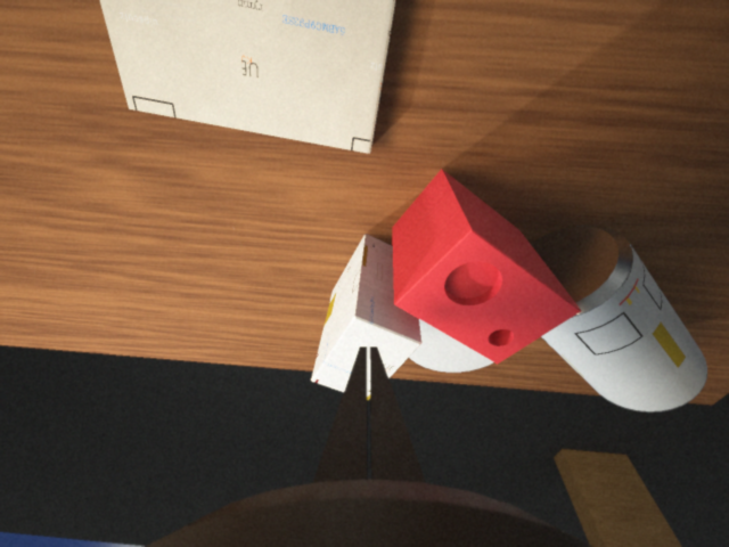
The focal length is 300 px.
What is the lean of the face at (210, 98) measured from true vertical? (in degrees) about 90°
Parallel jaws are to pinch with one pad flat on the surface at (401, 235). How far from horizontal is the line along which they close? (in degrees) about 0°
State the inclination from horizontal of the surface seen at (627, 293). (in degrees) about 30°
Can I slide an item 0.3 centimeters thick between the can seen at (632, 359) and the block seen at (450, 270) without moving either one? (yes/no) yes
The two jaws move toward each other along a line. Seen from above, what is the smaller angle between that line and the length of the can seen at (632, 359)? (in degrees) about 44°
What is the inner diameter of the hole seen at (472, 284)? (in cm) about 2.4 centimeters
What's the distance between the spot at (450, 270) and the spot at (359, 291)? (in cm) about 4.9 centimeters
